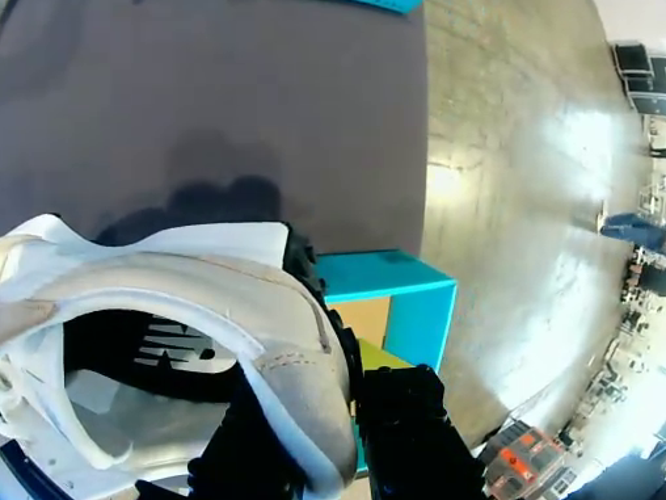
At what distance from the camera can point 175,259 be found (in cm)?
8.9

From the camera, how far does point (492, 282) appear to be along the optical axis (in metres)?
1.686

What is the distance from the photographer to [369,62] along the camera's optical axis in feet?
1.103

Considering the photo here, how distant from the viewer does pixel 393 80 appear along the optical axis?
0.355 m

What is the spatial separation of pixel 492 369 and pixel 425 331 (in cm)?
235.1

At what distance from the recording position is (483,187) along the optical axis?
4.705ft

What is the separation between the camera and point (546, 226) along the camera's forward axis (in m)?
1.762

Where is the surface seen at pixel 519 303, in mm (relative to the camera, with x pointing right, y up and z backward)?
(1549, -465, -1892)

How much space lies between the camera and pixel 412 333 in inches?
15.34

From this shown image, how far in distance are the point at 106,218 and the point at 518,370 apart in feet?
10.950

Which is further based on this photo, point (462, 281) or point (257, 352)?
point (462, 281)

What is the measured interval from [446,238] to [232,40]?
4.644 feet

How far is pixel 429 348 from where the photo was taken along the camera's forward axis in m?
0.351

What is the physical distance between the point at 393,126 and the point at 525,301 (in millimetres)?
2265

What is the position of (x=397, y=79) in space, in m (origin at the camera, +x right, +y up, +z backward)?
(0.098, 0.259, -0.355)

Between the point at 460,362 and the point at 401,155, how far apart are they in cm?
195.4

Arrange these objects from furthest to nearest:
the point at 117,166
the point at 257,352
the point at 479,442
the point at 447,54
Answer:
the point at 479,442, the point at 447,54, the point at 117,166, the point at 257,352

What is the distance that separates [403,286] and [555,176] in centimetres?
231.1

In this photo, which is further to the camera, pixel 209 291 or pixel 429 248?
pixel 429 248

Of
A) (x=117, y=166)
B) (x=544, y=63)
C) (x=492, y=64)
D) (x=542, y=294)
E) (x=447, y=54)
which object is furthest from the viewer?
(x=542, y=294)

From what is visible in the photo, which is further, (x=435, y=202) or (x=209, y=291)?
(x=435, y=202)

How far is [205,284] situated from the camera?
0.081m

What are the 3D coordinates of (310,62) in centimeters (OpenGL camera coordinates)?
(-3.3, 25.6, -31.5)
